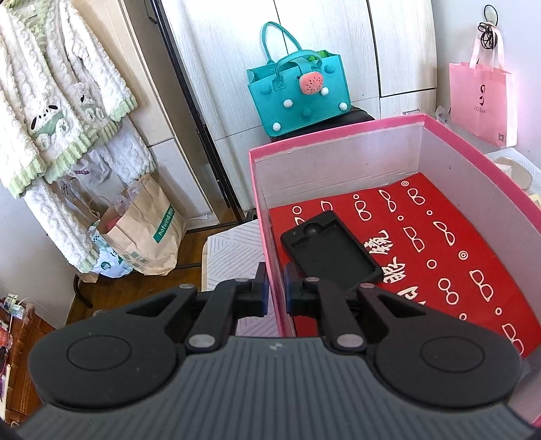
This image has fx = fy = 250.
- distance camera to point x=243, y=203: 47 in
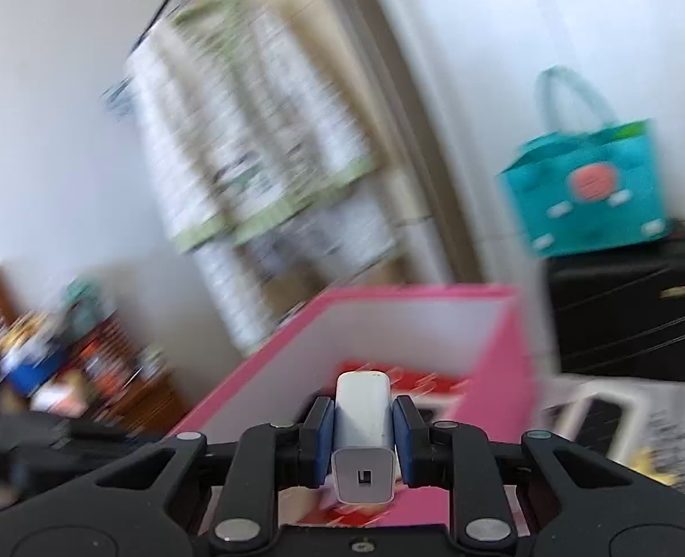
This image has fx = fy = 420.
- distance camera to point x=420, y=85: 38 in
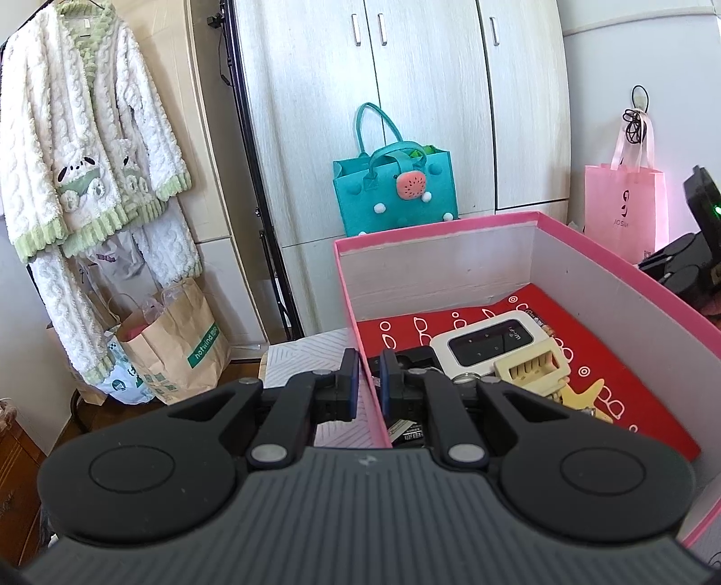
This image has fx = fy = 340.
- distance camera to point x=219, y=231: 42 in
